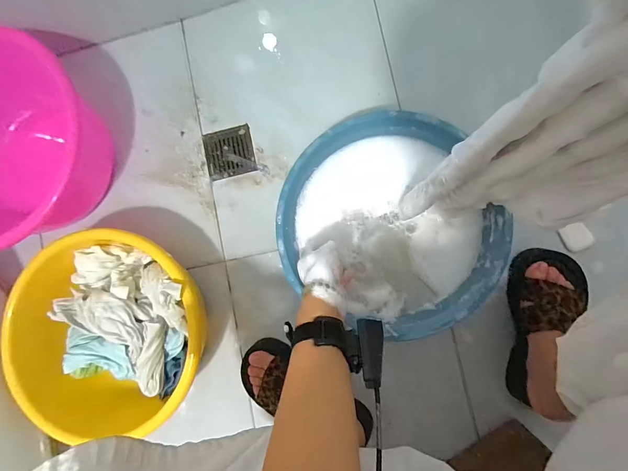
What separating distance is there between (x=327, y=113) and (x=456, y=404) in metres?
0.586

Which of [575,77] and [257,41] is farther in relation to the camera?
[257,41]

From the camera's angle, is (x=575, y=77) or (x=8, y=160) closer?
(x=575, y=77)

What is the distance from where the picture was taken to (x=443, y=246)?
0.523m

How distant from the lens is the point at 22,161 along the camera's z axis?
25.80 inches

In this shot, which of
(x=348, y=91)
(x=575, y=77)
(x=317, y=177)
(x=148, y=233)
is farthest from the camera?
(x=148, y=233)

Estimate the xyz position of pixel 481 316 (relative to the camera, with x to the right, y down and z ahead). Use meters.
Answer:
(0.299, 0.145, 0.581)

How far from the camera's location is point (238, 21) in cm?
63.9

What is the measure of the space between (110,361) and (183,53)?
1.997ft

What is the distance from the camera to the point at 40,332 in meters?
0.558

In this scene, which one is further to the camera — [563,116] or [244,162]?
[244,162]

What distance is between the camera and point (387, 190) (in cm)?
54.9

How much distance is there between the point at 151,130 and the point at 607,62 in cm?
71.3

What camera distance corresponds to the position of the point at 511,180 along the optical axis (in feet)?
0.920

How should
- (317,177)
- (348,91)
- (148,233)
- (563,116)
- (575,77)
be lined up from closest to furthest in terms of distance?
1. (575,77)
2. (563,116)
3. (317,177)
4. (348,91)
5. (148,233)

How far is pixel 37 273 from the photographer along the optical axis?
549mm

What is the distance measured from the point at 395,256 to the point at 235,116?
1.370ft

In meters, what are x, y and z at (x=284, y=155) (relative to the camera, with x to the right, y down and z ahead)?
(-0.058, -0.157, 0.640)

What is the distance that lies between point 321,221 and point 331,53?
318 mm

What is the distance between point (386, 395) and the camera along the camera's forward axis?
0.558m

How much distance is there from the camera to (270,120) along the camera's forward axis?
0.641 m

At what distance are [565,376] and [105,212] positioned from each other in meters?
0.803

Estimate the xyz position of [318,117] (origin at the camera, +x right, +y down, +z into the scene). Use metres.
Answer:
(0.009, -0.230, 0.632)
